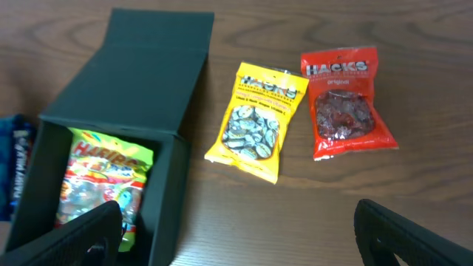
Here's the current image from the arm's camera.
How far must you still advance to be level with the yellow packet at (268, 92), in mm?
290 millimetres.
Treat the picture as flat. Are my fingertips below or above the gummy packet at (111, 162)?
Below.
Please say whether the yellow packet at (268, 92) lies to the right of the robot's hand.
Yes.
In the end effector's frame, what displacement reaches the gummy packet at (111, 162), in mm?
Left 186 millimetres, down 120 millimetres and forward 233 millimetres.
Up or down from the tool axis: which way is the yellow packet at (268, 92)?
Down.
